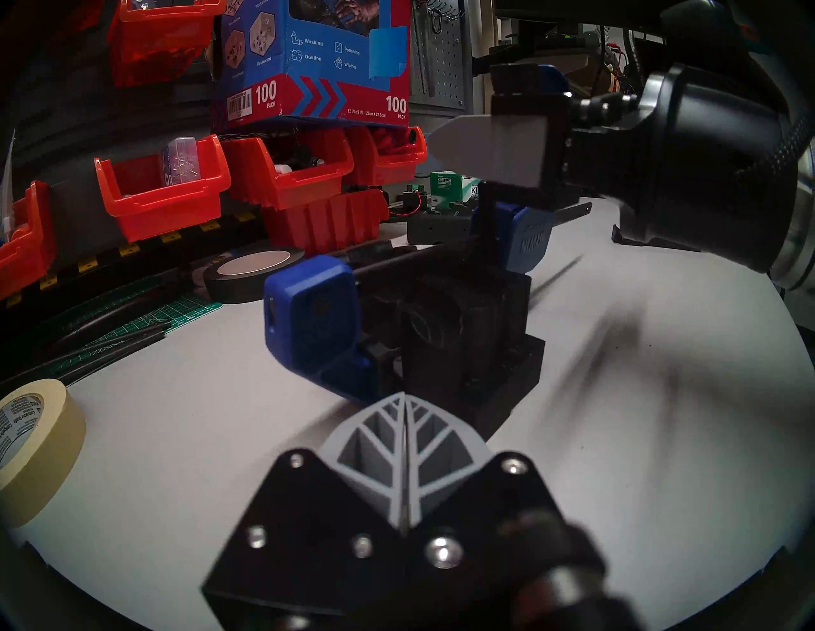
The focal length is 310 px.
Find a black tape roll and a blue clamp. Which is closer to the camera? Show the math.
Black tape roll: pixel (233, 281), depth ≈ 28.1 cm
Blue clamp: pixel (312, 316), depth ≈ 10.5 cm
Depths: 10.5 < 28.1
Closer: blue clamp
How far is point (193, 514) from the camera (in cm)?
10.5
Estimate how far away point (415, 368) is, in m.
0.13
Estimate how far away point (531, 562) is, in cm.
4.8
